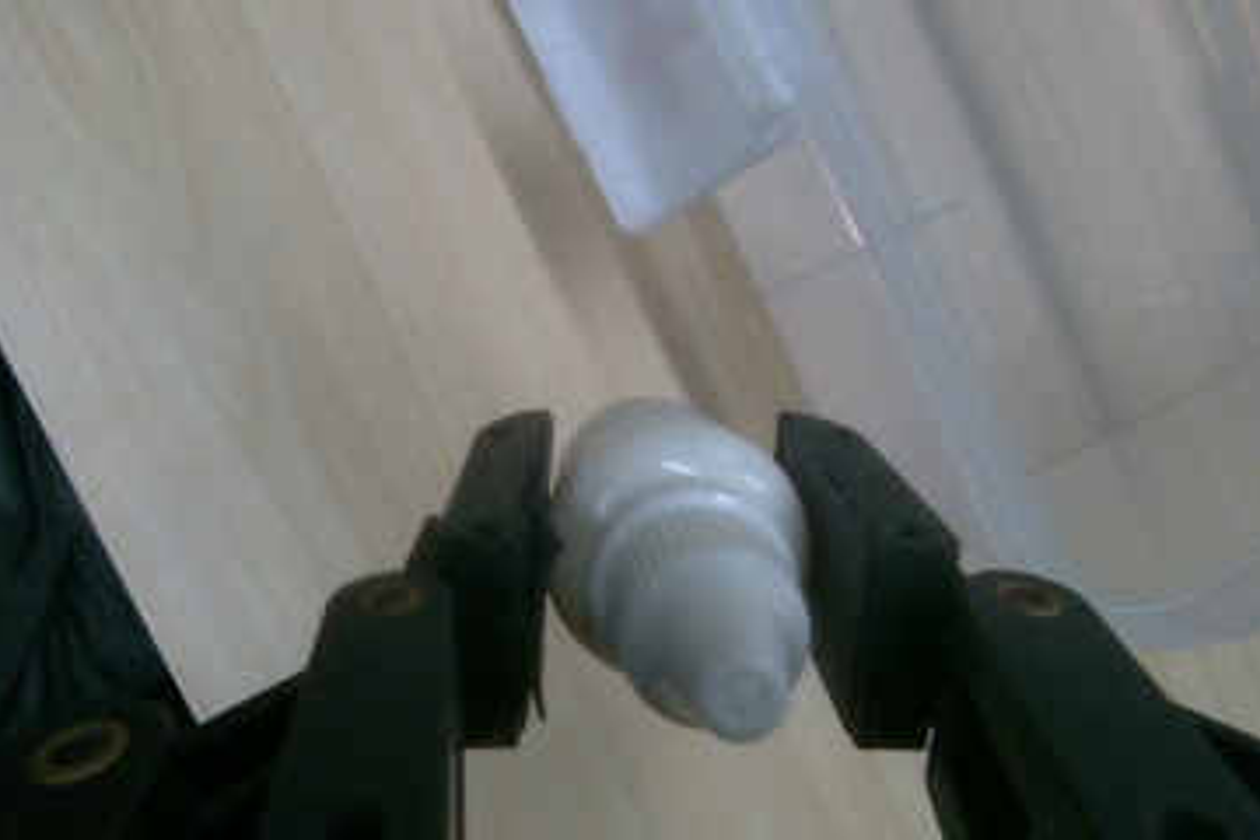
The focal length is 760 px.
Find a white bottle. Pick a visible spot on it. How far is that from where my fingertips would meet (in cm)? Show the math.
Where the fingertips would meet: pixel (650, 464), depth ≈ 11.2 cm
White bottle: pixel (677, 509), depth ≈ 8.0 cm
Ahead = object depth − fingertip depth = 8.0 − 11.2 = -3.2 cm
Right of the fingertips ≈ 0.0 cm
Down from the fingertips ≈ 0.3 cm
Total distance = √(ahead² + right² + down²) = √((-3.2)² + 0.0² + 0.3²) = 3.2 cm
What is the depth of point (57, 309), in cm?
22.7
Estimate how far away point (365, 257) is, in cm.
23.2
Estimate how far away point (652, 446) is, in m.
0.09
